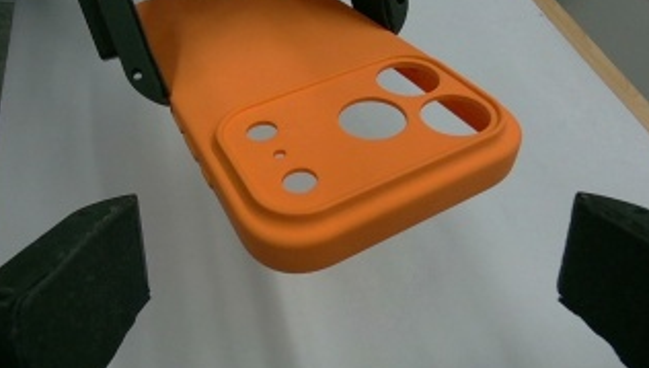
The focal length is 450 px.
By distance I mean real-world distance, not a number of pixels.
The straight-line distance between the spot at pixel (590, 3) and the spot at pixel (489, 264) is 158 cm.
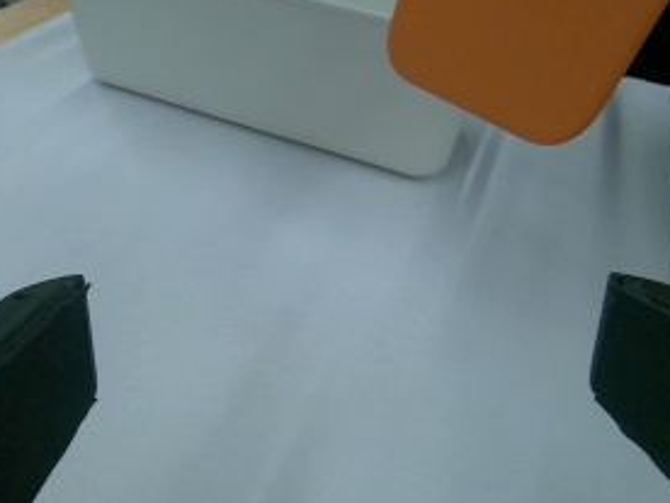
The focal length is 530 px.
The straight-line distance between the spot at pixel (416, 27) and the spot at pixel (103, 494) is 19 cm.
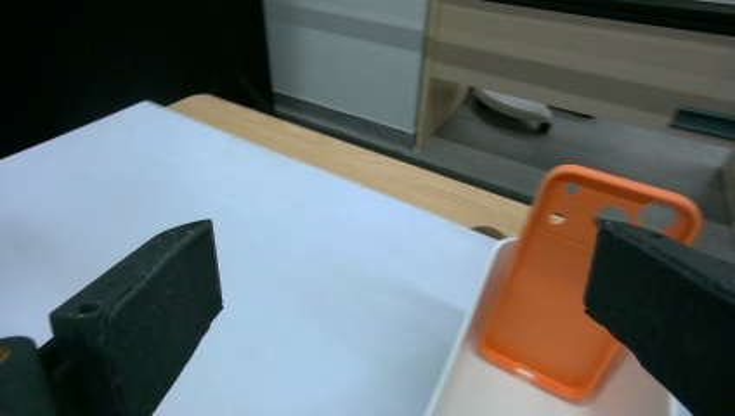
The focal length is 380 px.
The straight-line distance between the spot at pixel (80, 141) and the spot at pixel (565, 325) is 60 cm.
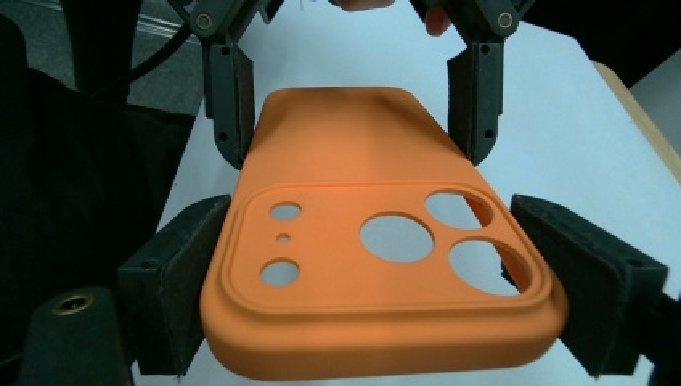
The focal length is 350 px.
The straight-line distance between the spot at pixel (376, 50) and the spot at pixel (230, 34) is 27 cm.
